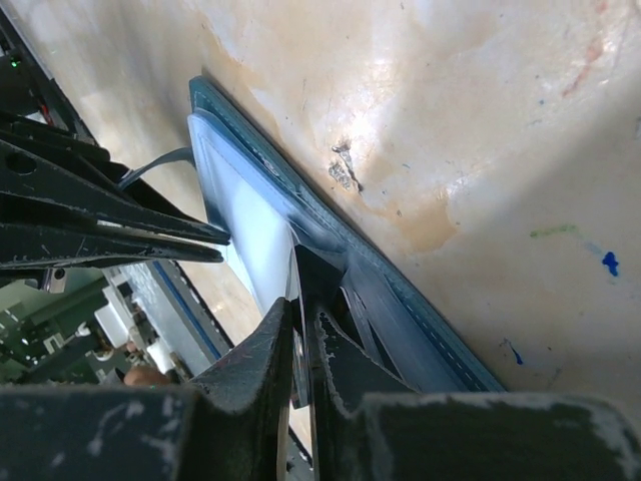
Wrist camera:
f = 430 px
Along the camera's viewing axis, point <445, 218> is 9.0 centimeters out.
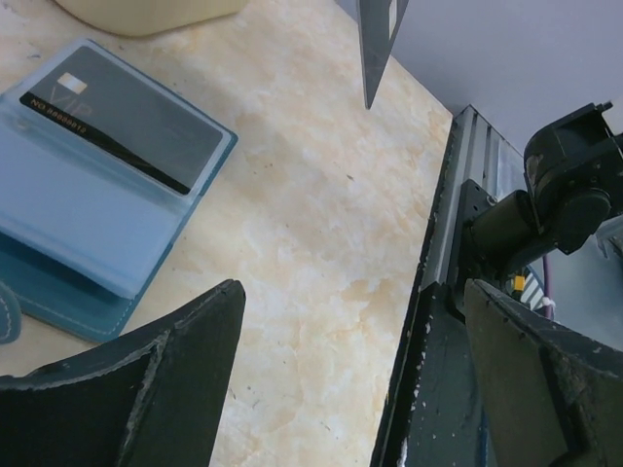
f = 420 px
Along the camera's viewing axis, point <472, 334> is 13.0 centimeters out.
